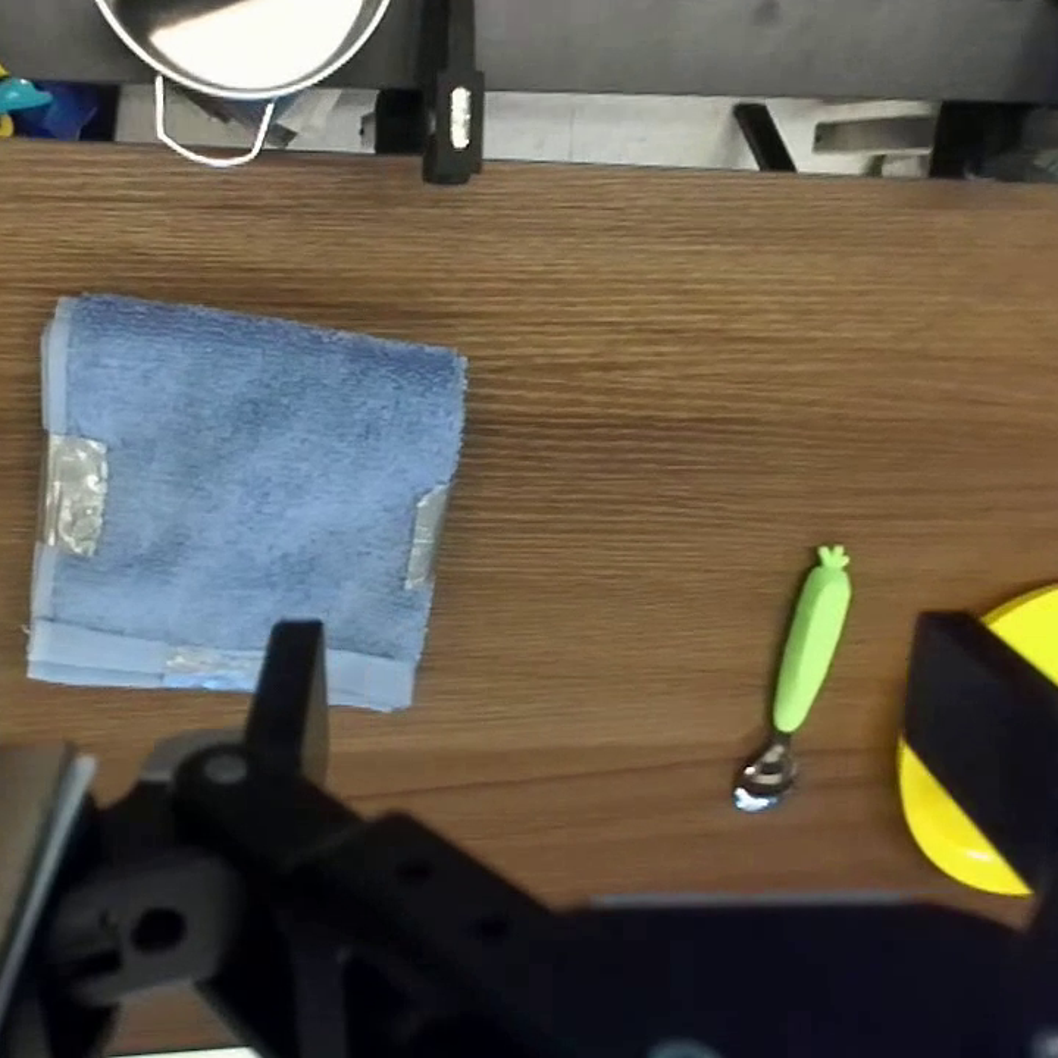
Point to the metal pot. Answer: (246, 91)
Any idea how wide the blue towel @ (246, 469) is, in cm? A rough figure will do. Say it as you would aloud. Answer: Sixteen centimetres.
